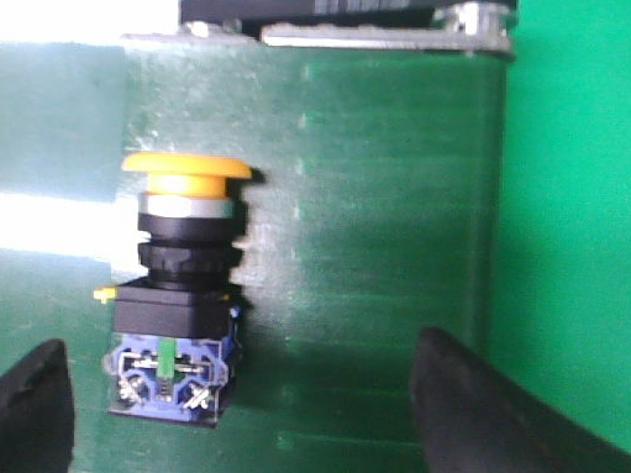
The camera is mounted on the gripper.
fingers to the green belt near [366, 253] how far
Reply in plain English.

The green belt near [366, 253] is located 0.093 metres from the end effector's fingertips.

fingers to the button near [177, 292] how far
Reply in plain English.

The button near [177, 292] is located 0.065 metres from the end effector's fingertips.

